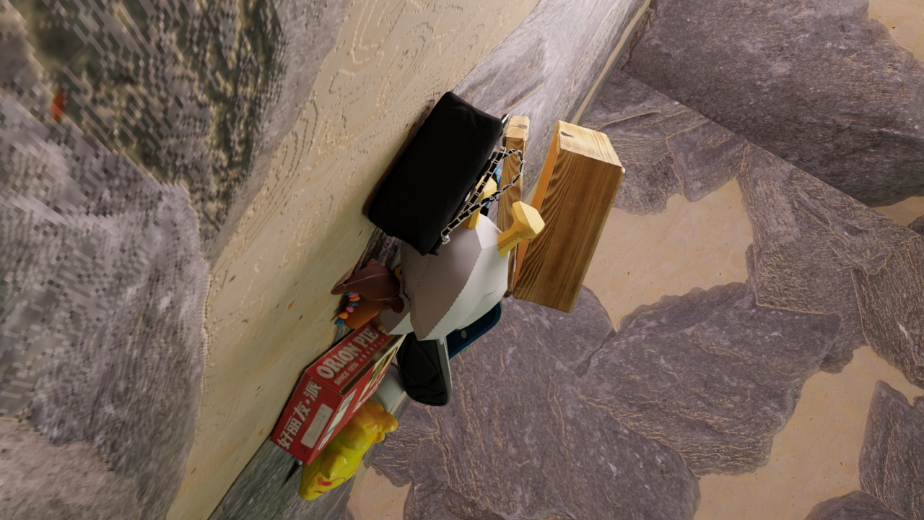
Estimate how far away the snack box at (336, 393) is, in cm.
88.6
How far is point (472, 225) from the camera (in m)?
1.04
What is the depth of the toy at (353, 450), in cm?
107.3
